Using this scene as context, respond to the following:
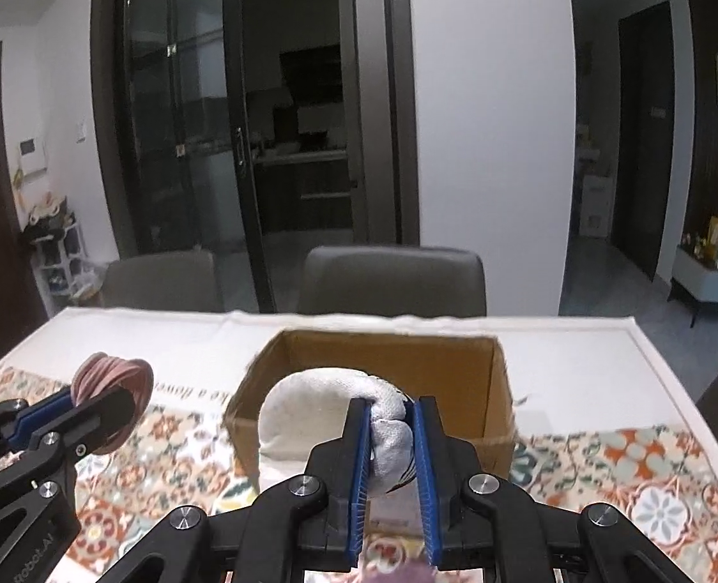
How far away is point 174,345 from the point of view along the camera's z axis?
0.701m

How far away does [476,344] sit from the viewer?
37.6cm

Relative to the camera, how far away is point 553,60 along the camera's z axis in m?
1.094

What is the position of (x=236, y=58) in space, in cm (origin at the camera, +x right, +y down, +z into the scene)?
(-53.4, -97.9, 139.4)

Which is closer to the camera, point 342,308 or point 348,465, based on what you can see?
point 348,465

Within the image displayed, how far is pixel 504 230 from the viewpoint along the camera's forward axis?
1.411 meters

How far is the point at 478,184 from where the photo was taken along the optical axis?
4.457ft

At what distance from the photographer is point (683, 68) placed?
5.021 feet

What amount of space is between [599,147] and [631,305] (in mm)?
1791

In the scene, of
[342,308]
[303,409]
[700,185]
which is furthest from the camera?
[700,185]

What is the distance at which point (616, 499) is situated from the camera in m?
0.315

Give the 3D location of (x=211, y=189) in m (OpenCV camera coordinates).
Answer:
(-0.699, -0.477, 1.720)

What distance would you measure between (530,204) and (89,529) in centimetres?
152.9

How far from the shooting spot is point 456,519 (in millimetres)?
68

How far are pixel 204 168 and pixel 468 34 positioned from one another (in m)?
1.258

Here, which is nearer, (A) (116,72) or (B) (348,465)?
(B) (348,465)

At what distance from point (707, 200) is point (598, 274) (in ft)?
3.317

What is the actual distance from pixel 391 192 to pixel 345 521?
5.097ft

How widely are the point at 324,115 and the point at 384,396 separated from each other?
374.4 cm

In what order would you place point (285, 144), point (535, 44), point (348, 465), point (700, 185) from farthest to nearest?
1. point (285, 144)
2. point (700, 185)
3. point (535, 44)
4. point (348, 465)

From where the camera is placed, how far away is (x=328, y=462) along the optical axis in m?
0.090

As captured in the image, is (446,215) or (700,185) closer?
(446,215)

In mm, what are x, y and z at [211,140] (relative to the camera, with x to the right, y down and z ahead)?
(-675, -682, 1609)
